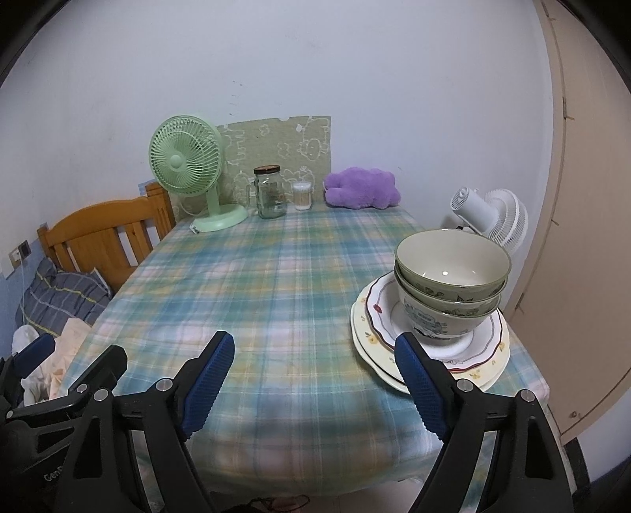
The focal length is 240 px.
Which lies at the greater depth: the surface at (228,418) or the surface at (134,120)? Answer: The surface at (134,120).
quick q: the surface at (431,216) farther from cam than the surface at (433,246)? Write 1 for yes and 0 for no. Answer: 1
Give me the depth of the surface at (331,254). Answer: About 47.6 cm.
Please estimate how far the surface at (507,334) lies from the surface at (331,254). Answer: It comes to 34.5 cm.
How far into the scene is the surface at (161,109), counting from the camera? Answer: The surface at (161,109) sits about 53.9 cm away.
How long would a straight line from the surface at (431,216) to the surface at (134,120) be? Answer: ~112.8 cm
